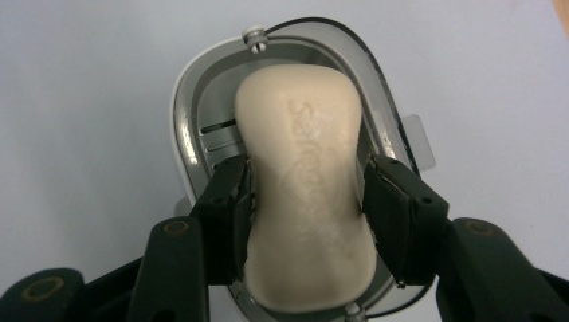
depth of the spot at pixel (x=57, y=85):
14.7 centimeters
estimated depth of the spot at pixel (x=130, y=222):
15.0 centimeters
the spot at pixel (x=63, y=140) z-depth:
14.6 centimeters
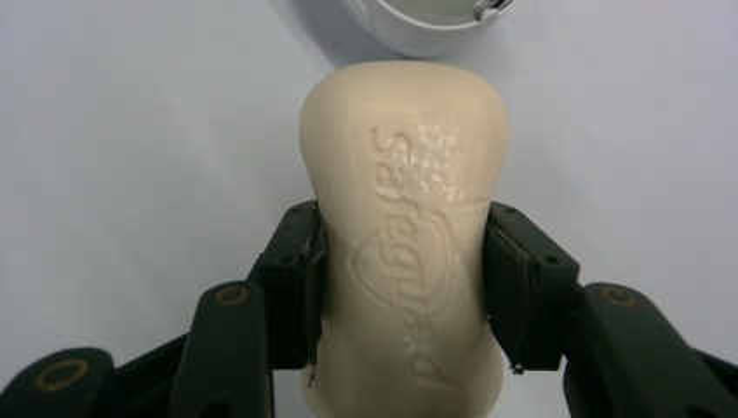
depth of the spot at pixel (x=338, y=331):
8.6 centimeters
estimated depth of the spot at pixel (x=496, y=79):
20.6 centimeters
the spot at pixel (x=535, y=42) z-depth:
21.0 centimeters
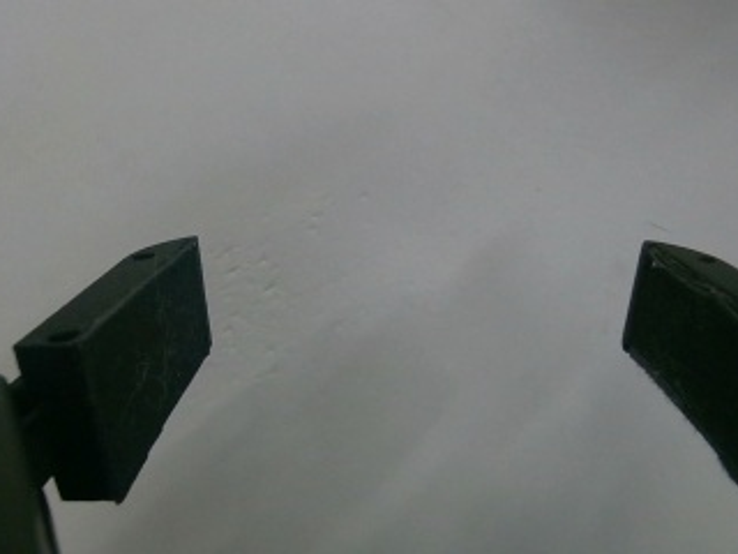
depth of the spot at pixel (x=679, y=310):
8.2 centimeters
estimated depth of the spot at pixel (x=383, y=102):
17.3 centimeters
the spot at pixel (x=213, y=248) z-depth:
14.9 centimeters
